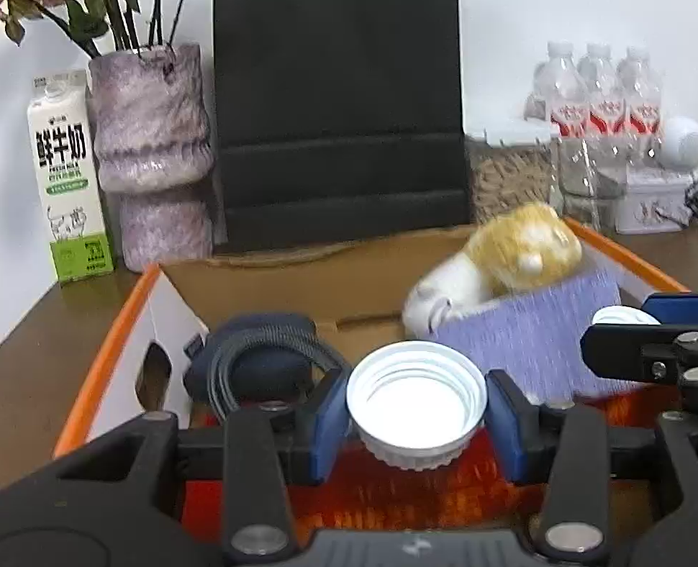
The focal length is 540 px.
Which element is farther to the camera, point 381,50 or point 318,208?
point 318,208

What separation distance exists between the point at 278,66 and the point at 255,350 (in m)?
0.335

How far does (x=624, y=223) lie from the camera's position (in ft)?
1.889

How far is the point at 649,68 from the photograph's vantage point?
1.986ft

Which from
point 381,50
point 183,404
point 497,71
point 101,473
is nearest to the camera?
point 101,473

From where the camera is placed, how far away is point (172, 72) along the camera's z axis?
49.7 cm

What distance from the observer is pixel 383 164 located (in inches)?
21.64

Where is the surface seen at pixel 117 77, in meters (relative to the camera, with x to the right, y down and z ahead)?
(-0.240, -0.201, 0.479)

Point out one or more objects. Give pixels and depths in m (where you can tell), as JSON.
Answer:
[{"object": "black paper bag", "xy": [338, 93], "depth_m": 0.521}, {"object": "coiled grey cable", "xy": [266, 360]}, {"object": "wide white ribbed plastic cap", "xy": [417, 403], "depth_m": 0.147}, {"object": "lilac cloth", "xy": [532, 338], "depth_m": 0.287}, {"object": "plush toy", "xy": [522, 248], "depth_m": 0.321}, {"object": "red-and-orange cardboard box", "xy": [108, 367], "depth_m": 0.257}]

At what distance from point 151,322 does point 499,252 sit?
0.761 ft

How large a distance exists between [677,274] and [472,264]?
0.253 m

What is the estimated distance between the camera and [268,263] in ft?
1.322

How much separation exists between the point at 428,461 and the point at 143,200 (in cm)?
49.1

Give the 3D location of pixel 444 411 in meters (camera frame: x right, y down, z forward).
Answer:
(0.026, 0.036, 0.144)

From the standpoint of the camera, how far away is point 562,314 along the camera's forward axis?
27.9 cm

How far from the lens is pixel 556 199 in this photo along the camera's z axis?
0.592m

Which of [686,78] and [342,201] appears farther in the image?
[686,78]

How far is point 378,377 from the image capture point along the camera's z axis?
15.2 centimetres
